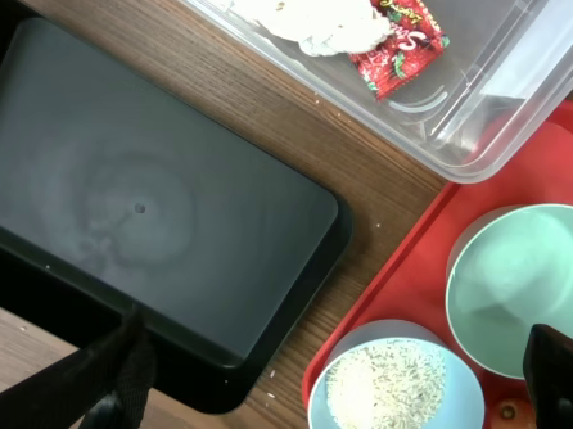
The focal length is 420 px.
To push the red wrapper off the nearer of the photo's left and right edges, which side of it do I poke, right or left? Left
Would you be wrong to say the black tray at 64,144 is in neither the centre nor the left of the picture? Yes
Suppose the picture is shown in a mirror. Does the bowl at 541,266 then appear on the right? No
